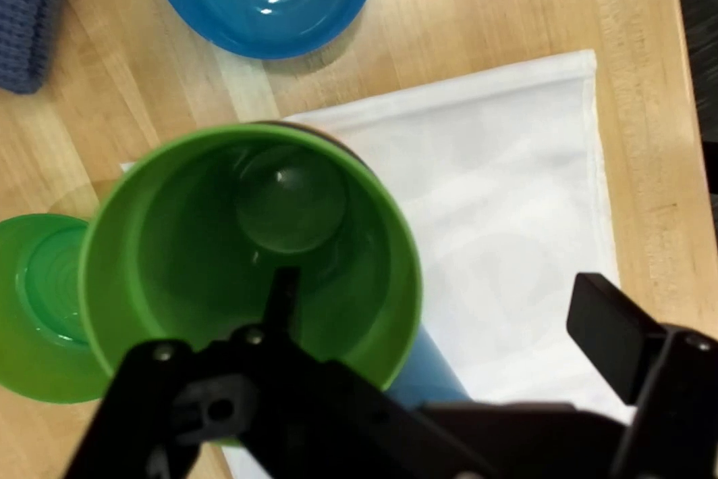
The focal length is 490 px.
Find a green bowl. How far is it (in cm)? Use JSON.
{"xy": [3, 309], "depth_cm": 32.8}
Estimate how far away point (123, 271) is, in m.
0.16
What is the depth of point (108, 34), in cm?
31.4
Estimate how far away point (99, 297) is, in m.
0.15
